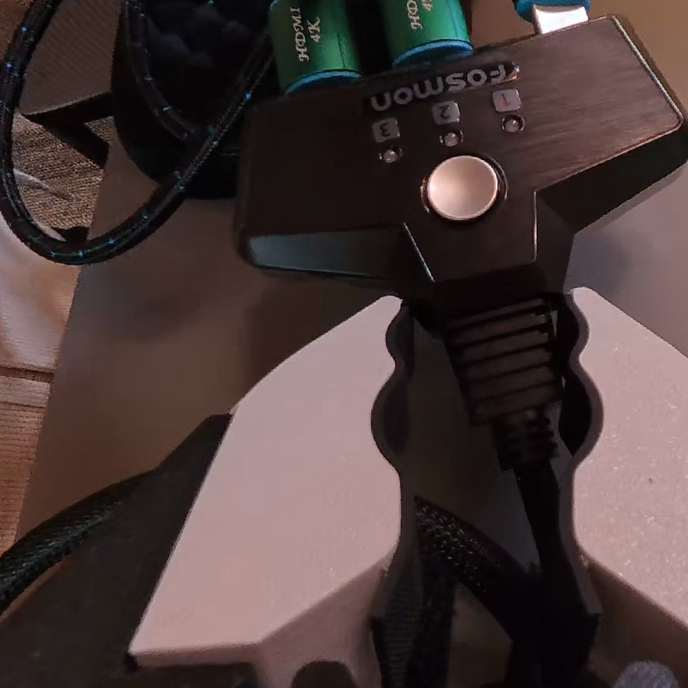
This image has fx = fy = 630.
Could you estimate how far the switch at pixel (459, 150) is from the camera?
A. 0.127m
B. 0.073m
A
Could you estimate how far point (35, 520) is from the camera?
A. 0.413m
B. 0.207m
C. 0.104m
B
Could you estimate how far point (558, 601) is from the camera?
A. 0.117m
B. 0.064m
A
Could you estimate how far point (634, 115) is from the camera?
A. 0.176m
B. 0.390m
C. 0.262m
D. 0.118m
D
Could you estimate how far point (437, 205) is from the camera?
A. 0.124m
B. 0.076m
A
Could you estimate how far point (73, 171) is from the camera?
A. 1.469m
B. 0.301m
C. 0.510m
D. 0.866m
A
